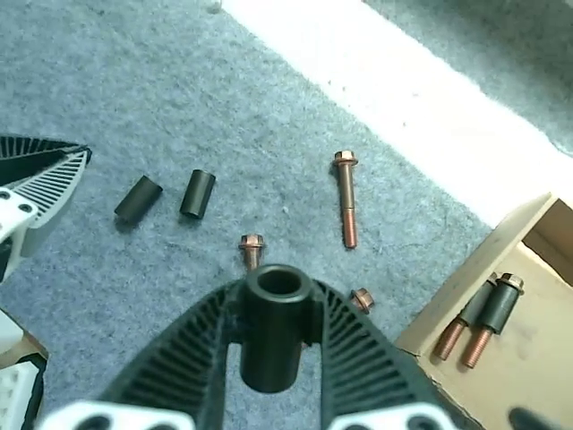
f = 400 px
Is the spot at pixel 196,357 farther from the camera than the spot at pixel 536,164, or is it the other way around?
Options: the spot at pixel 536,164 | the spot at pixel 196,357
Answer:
the spot at pixel 536,164
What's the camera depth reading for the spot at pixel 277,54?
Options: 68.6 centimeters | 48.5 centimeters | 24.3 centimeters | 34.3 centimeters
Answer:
34.3 centimeters
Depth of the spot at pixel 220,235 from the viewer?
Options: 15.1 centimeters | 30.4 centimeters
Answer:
30.4 centimeters
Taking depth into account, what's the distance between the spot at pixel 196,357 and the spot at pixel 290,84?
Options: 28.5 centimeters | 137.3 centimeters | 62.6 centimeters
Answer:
28.5 centimeters
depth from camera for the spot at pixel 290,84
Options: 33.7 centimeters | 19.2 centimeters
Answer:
33.7 centimeters
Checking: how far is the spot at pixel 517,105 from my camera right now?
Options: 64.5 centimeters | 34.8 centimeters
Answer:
34.8 centimeters
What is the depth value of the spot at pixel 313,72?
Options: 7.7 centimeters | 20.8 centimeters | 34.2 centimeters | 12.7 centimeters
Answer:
34.2 centimeters
